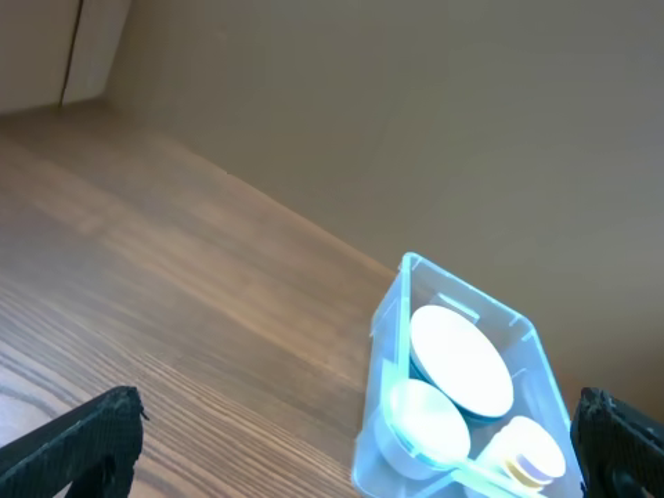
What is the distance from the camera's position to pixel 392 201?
90.2 cm

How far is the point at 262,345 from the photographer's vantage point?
622mm

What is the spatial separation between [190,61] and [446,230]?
0.594 meters

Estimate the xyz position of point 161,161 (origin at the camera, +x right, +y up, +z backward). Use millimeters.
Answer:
(-319, 165, -864)

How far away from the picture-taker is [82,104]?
888 mm

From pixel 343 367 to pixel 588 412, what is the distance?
1.964ft

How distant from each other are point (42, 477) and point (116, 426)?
1.9 centimetres

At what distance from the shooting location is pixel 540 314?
94.5 centimetres

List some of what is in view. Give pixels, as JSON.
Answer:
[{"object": "container", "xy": [393, 311]}]

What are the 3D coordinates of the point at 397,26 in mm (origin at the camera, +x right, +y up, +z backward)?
(111, 375, -751)

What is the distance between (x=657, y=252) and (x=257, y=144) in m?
0.811

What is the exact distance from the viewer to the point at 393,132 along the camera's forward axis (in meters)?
0.836

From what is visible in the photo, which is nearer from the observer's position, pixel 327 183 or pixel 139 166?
pixel 139 166

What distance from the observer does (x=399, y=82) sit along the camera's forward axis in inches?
31.19

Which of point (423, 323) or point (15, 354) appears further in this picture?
point (423, 323)

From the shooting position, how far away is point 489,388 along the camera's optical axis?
0.661 m

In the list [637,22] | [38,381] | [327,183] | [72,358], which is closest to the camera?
[38,381]

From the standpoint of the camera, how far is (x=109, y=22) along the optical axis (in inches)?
32.95
